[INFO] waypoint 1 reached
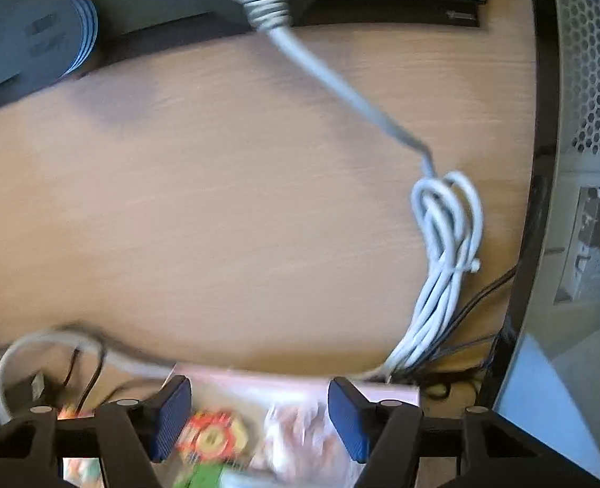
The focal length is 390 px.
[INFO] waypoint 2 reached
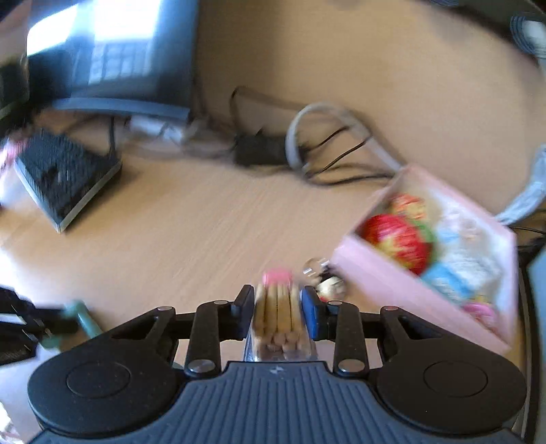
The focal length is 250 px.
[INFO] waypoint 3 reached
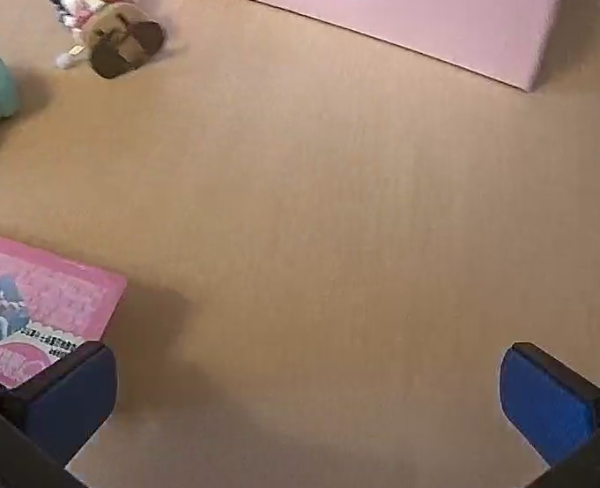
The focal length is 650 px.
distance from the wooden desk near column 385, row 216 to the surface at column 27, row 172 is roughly 5.2 inches
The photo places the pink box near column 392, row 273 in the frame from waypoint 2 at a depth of 7.7 inches.
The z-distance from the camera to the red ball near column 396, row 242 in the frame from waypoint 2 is 8.2 inches.
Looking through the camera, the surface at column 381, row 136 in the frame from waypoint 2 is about 13.4 inches away.
